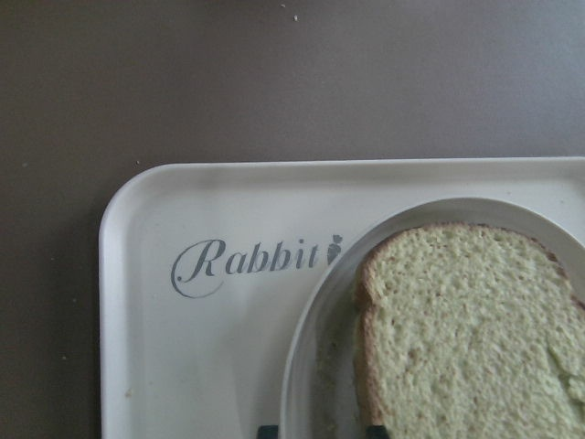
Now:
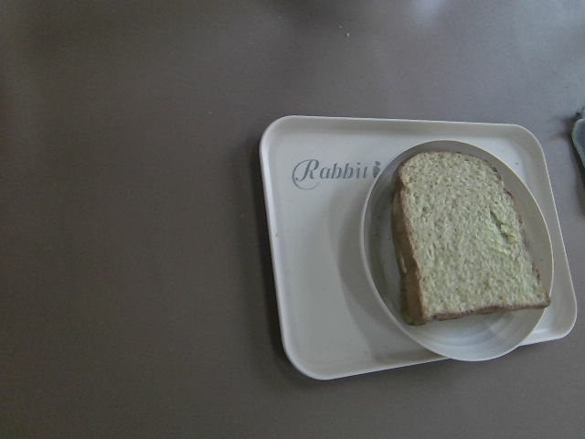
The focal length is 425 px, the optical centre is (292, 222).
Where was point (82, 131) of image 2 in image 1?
out of view
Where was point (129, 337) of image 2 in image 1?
out of view
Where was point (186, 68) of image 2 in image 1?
out of view
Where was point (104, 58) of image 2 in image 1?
out of view
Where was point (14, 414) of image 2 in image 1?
out of view
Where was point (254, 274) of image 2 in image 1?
out of view
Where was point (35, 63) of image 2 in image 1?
out of view
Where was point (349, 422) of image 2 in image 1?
out of view
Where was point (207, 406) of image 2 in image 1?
out of view
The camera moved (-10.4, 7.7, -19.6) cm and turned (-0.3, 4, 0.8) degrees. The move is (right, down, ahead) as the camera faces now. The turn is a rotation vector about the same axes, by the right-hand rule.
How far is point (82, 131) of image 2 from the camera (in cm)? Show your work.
Same point in image 1: out of view, so can't triangulate
Depth ~ 33.6 cm
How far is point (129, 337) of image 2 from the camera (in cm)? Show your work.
Same point in image 1: out of view, so can't triangulate
Depth ~ 31.6 cm
